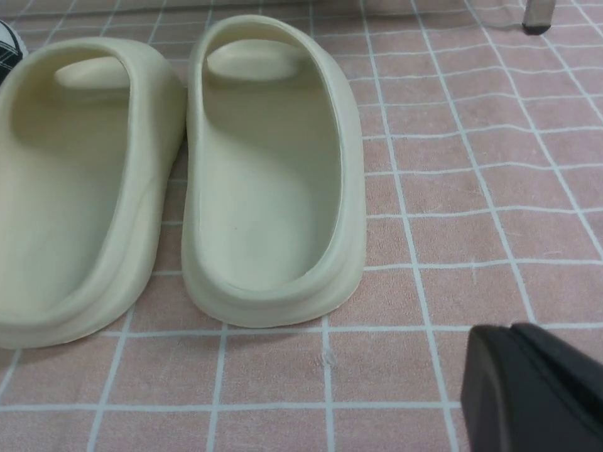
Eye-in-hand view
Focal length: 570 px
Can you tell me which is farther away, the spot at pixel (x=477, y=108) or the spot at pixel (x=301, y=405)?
the spot at pixel (x=477, y=108)

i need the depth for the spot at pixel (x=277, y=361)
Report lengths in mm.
261 mm

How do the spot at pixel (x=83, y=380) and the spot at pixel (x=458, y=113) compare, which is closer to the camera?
the spot at pixel (x=83, y=380)

